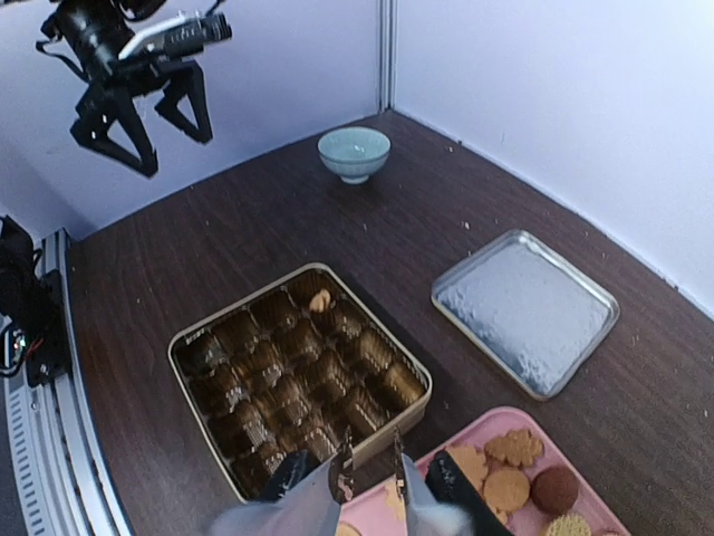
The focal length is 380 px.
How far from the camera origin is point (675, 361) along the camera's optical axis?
1.140 feet

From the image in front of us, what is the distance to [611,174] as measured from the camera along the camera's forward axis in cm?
47.6

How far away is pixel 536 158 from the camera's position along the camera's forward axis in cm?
58.1

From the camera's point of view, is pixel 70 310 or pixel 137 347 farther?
pixel 70 310

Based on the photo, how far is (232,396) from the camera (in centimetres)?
30.8

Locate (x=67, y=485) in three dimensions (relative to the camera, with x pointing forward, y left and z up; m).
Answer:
(0.256, 0.299, -0.222)

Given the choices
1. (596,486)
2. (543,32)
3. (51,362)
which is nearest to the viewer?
(596,486)

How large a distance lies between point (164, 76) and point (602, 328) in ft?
1.772

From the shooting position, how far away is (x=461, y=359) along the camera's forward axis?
0.373 m

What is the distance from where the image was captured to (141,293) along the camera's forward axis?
43.2 cm

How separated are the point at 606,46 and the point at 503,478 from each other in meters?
0.544

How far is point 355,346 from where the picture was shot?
349mm

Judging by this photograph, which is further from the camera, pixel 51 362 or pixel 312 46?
pixel 312 46

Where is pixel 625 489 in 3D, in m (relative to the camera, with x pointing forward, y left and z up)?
(0.258, -0.253, -0.215)

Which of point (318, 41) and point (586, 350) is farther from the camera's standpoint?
point (318, 41)

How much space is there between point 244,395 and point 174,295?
0.194 meters

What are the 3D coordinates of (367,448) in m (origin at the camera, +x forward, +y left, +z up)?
(0.273, -0.004, -0.142)

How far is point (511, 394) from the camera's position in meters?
0.343

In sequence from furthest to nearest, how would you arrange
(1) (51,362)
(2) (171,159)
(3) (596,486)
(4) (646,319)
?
(2) (171,159) → (4) (646,319) → (1) (51,362) → (3) (596,486)

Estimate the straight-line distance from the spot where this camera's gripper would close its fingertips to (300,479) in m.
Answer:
0.020

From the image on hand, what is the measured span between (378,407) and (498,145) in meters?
0.521

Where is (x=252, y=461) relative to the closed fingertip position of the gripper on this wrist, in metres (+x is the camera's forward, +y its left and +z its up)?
(0.177, 0.090, -0.103)

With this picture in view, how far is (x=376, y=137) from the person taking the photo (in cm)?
57.9

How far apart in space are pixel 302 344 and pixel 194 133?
0.240 metres

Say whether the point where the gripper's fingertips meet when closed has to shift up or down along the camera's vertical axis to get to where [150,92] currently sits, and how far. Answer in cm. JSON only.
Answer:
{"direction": "up", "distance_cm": 22.4}

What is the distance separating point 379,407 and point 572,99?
506 millimetres

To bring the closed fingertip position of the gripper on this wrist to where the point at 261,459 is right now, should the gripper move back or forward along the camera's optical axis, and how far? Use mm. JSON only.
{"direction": "forward", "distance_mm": 187}
